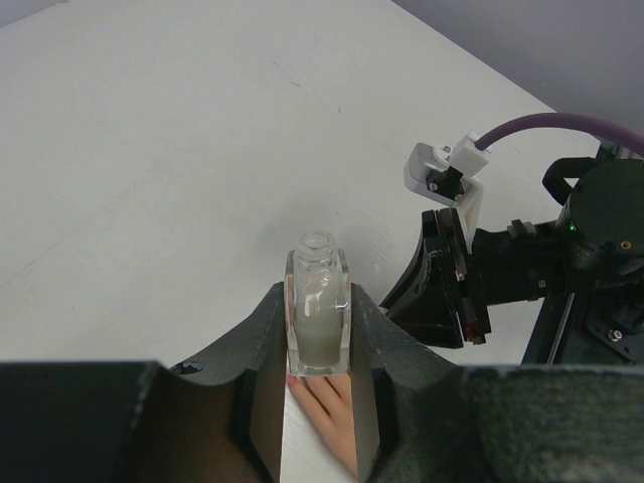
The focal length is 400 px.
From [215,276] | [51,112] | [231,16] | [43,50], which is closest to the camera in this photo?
[215,276]

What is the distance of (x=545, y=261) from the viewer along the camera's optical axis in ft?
0.914

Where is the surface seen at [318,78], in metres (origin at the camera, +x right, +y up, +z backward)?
(-0.008, 0.232, -0.541)

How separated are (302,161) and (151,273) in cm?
21.2

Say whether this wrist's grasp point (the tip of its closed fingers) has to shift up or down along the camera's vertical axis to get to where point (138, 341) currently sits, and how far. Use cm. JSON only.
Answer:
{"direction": "down", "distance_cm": 6.5}

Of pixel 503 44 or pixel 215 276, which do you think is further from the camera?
pixel 503 44

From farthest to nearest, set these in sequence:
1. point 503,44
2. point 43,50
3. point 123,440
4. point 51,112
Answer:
point 503,44, point 43,50, point 51,112, point 123,440

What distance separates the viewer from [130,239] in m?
0.380

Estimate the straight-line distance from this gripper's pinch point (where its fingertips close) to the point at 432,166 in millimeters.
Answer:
149

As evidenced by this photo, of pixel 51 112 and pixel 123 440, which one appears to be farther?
pixel 51 112

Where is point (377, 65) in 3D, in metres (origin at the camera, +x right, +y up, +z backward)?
(0.079, 0.269, -0.582)

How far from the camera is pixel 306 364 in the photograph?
12.8 centimetres

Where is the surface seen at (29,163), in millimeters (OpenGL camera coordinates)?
(-294, 84, -389)

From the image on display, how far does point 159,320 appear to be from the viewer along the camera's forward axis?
1.163 feet

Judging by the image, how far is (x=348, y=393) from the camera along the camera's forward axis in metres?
0.337

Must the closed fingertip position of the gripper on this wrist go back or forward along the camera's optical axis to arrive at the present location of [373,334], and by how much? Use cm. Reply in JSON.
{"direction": "back", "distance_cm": 5.2}

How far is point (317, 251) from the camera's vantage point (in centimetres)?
13.0

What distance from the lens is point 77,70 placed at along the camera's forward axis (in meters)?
0.451

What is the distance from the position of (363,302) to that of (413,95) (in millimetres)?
520

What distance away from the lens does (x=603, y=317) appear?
46.8 centimetres

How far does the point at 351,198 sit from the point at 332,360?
35.1cm

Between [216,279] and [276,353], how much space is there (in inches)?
11.90

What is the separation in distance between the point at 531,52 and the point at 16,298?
780 millimetres

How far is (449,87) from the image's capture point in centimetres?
60.1

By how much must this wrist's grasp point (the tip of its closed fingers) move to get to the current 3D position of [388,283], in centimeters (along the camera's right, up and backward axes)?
(7.2, -2.1, -27.9)

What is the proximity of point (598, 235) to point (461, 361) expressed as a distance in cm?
23.3

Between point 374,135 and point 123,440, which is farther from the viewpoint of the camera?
point 374,135
